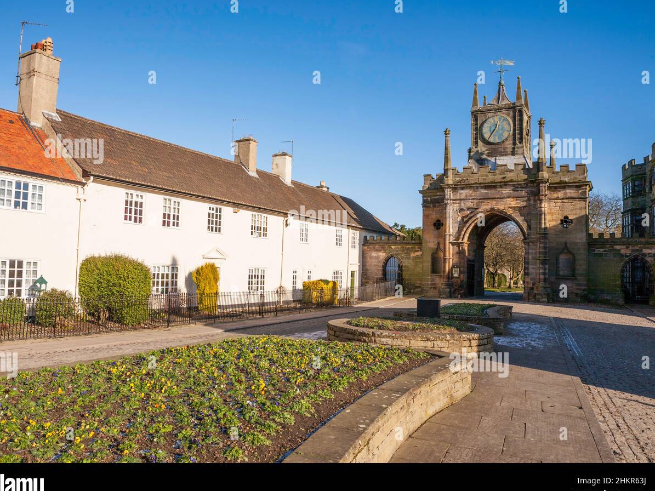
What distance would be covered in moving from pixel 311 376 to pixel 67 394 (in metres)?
3.63

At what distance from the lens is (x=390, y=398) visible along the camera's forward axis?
6.23 meters

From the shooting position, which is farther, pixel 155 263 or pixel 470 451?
pixel 155 263

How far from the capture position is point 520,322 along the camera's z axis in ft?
67.3

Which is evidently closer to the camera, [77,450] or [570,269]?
[77,450]

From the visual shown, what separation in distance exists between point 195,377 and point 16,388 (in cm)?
255

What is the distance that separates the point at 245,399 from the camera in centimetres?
606

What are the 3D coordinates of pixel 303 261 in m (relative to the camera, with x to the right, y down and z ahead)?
(-1.68, 1.11, 31.45)

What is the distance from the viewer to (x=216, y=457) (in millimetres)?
4336

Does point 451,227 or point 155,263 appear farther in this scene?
point 451,227

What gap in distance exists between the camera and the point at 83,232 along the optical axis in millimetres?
18068

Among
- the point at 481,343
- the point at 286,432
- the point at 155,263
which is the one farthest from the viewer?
the point at 155,263

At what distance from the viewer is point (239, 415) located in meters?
5.46

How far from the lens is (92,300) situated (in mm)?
16407

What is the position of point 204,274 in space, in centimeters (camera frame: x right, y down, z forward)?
(-606, 142, 2177)

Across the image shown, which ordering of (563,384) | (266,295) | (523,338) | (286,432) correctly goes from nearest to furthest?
(286,432) → (563,384) → (523,338) → (266,295)

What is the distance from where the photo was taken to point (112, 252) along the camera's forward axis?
745 inches

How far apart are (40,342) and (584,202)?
34.0 m

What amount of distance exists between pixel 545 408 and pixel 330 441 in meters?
5.11

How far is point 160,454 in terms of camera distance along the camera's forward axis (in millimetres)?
4308

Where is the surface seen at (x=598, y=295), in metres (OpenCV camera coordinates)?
(19.21, 3.52, 32.01)

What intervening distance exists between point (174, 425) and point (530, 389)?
7.23m

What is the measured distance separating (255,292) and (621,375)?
1930 cm
